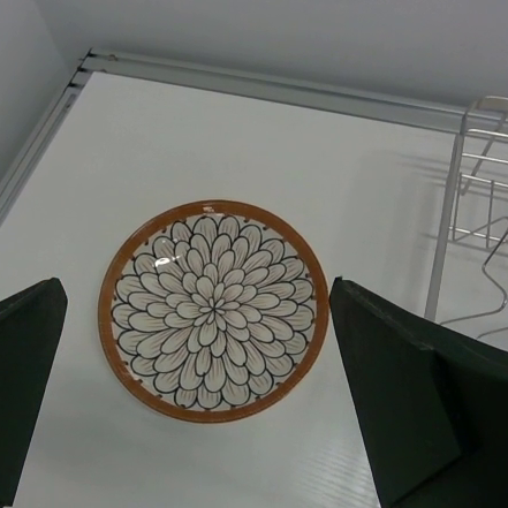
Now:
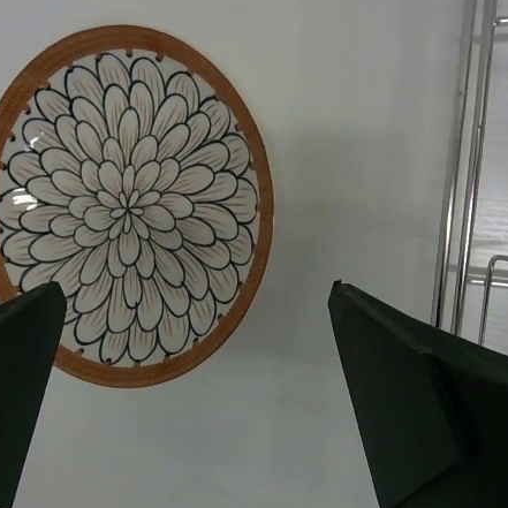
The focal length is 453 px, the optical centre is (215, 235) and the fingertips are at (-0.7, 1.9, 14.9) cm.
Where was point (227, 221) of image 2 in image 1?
[285, 329]
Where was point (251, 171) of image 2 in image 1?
[312, 300]
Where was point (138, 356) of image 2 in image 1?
[207, 406]
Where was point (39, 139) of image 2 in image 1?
[161, 250]
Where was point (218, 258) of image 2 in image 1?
[274, 351]
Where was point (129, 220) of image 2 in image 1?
[213, 316]
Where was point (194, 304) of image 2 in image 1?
[252, 378]
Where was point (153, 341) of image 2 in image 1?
[218, 398]
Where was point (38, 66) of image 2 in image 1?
[185, 208]
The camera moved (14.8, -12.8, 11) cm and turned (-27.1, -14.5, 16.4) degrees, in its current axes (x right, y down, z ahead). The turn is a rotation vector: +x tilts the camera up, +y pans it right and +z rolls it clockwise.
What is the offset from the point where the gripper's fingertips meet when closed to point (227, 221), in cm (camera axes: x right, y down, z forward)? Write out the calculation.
Same point in image 1: (285, 329)
Lens distortion: small
Corrected for the turn = (285, 329) rotated by (27.1, 14.5, -16.4) degrees = (408, 66)
Disparity in x = 408 - 227 = 181 px
Pixels from centre = 408 - 215 = 193 px
Depth = (focal length · move right - pixels from centre · move ahead) / disparity = (453 · 14.8 - 193 · 11) / 181 = (6704.4 - 2123) / 181 = 4581.4 / 181 = 25.3 cm
Right of the camera = (x - centre x) · depth / focal length = (227 - 215) · 25.3 / 453 = 0.7 cm
Down from the camera = (y - centre y) · depth / focal length = (221 - 235) · 25.3 / 453 = -0.8 cm
From the fingertips = (right, down, depth) - fingertips = (0.7, -0.8, 25.3) - (-0.7, 1.9, 14.9) = (1.4, -2.7, 10.4) cm
Would the fingertips close on that exact spot? no
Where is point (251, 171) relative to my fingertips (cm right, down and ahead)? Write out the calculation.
Same point in image 1: (312, 300)
Lens distortion: small
Corrected for the turn = (312, 300) rotated by (27.1, 14.5, -16.4) degrees = (437, 22)
Disparity in x = 437 - 251 = 186 px
Pixels from centre = 437 - 215 = 222 px
Depth = (focal length · move right - pixels from centre · move ahead) / disparity = (453 · 14.8 - 222 · 11) / 186 = (6704.4 - 2442) / 186 = 4262.4 / 186 = 22.9 cm
Right of the camera = (x - centre x) · depth / focal length = (251 - 215) · 22.9 / 453 = 1.8 cm
Down from the camera = (y - centre y) · depth / focal length = (171 - 235) · 22.9 / 453 = -3.2 cm
From the fingertips = (right, down, depth) - fingertips = (1.8, -3.2, 22.9) - (-0.7, 1.9, 14.9) = (2.5, -5.1, 8.0) cm
Would the fingertips close on that exact spot? no
